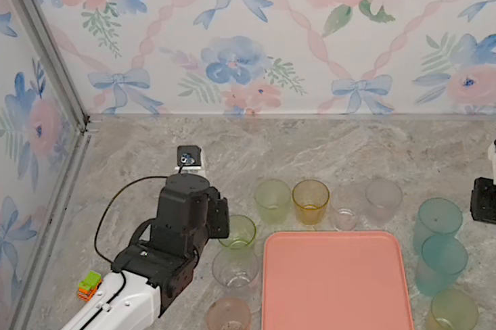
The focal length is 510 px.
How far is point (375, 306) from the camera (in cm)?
92.5
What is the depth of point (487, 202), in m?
0.80
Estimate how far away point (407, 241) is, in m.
1.03
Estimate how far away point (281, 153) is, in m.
1.18
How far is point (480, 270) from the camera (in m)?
0.99
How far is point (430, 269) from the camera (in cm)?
85.8
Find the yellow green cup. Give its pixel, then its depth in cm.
(457, 313), 83.7 cm
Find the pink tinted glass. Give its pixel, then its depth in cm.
(227, 318), 88.7 cm
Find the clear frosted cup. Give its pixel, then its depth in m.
(346, 211), 1.061 m
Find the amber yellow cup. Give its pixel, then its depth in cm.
(305, 192), 104.7 cm
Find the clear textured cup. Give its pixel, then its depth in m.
(384, 197), 1.000 m
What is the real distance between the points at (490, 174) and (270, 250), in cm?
53.3
